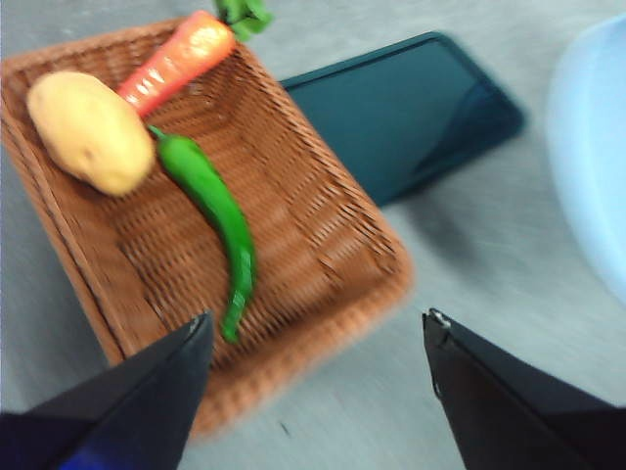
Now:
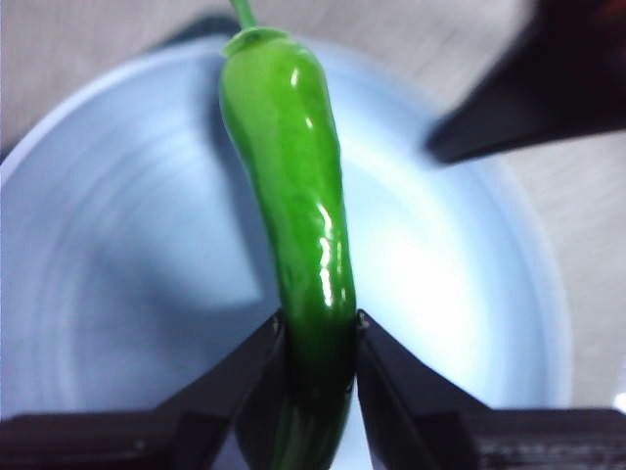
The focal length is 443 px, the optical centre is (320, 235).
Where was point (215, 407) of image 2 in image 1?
on the gripper
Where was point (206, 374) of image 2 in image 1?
on the gripper
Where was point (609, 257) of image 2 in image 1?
out of view
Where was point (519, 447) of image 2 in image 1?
on the gripper
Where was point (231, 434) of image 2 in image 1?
on the gripper
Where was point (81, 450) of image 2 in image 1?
on the gripper
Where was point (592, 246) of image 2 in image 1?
out of view
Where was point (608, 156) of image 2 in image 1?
out of view
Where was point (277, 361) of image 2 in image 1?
on the gripper
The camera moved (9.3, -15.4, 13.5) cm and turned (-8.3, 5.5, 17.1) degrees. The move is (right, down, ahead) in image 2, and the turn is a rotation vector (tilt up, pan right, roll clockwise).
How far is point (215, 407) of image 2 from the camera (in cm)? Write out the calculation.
Match in image 1: it moves with the camera, so can't triangulate
Depth by eye ≈ 7.9 cm
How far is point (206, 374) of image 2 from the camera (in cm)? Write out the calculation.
Match in image 1: it moves with the camera, so can't triangulate
Depth by eye ≈ 9.2 cm
